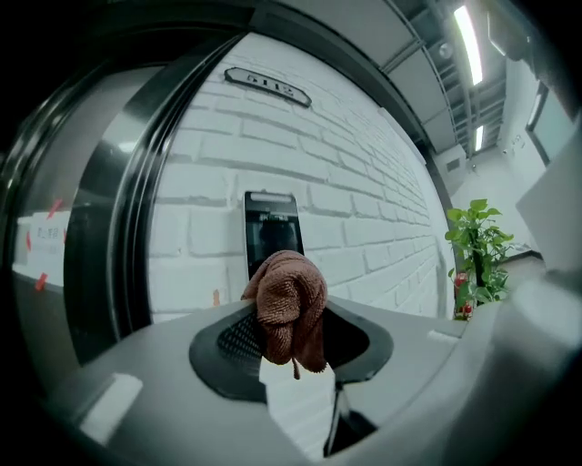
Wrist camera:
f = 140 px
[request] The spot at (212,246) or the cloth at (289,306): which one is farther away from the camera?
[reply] spot at (212,246)
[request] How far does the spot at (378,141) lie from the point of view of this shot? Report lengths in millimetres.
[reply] 575
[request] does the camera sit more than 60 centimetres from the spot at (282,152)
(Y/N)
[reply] N
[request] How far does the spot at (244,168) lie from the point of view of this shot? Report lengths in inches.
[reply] 7.5
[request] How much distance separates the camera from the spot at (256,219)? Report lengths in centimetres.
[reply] 15.7
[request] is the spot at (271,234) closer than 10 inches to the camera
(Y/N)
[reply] Y
